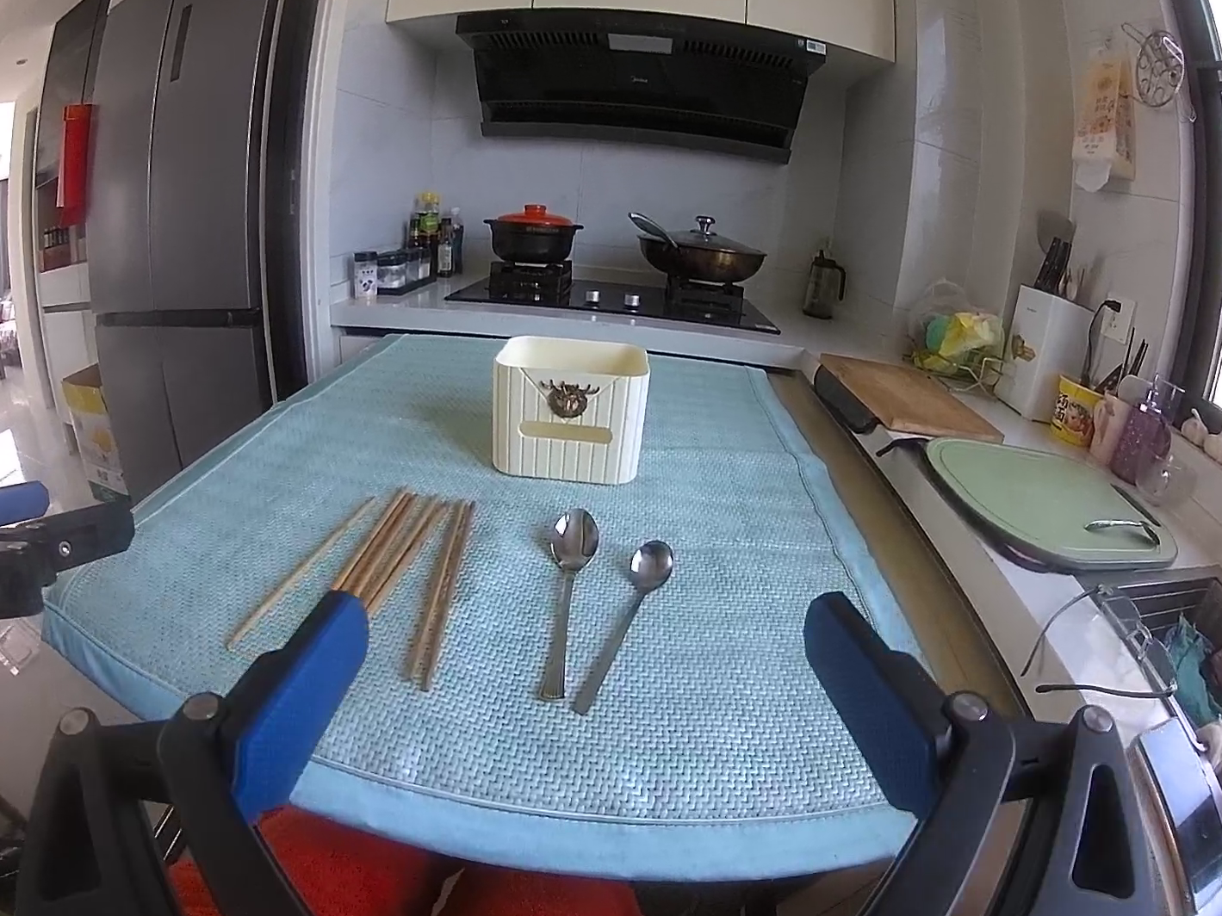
Query: Suppose the picture is rotated 270 degrees counterclockwise. Is the wooden board at (905, 398) then in the top or bottom half?
Result: bottom
Query: To centre the green board at (1034, 499) in the photo, should the green board at (1034, 499) be slid right or left, as seen from the camera?
Result: left
